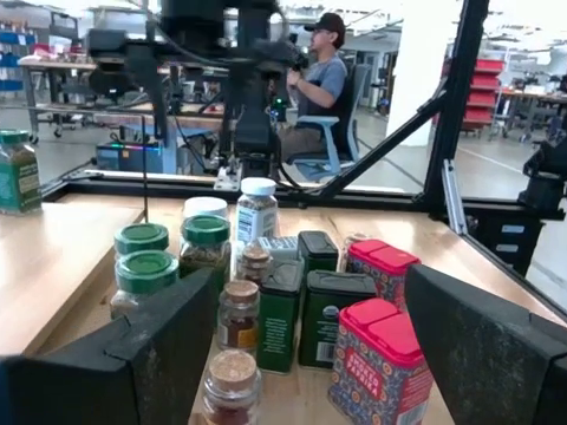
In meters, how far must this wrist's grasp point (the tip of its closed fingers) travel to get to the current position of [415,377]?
0.182

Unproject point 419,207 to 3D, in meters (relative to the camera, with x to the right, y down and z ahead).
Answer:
(0.277, -0.011, 0.784)

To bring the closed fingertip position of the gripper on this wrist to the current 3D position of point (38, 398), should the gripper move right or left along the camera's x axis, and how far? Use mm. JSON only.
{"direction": "left", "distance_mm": 32}

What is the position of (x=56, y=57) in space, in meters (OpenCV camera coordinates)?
(-2.115, -1.445, 3.486)

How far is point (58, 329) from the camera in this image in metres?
0.353

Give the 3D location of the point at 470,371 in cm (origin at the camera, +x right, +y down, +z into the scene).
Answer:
(3.8, 3.2, 7.7)

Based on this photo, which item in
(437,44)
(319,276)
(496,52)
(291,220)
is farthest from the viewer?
(496,52)

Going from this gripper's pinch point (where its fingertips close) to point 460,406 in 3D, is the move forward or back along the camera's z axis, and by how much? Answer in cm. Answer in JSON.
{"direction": "back", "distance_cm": 2.8}

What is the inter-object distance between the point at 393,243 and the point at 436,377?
1.835 ft

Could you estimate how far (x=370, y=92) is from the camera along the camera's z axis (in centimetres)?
430.2

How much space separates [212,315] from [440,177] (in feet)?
2.441

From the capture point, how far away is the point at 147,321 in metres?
0.071

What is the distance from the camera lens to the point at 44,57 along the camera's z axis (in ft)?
11.341

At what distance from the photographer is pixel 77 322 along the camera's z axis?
366 millimetres

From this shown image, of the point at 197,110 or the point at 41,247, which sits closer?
the point at 41,247

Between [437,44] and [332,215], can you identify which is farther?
[437,44]

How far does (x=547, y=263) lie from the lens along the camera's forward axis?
96.71 inches

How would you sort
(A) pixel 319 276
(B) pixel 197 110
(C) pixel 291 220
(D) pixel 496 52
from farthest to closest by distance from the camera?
(D) pixel 496 52, (B) pixel 197 110, (C) pixel 291 220, (A) pixel 319 276

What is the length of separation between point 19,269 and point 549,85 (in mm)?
5287

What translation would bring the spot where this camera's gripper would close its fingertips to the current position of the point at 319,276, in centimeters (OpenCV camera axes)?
(2.4, 3.5, 21.9)

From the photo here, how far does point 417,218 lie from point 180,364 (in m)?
0.739

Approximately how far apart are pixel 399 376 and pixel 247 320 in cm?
13.4

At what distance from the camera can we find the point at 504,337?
6.7cm

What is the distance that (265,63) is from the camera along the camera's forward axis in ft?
1.199

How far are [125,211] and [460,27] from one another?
0.645 metres

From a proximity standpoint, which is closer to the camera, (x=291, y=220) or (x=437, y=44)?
(x=291, y=220)

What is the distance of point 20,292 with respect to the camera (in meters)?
0.332
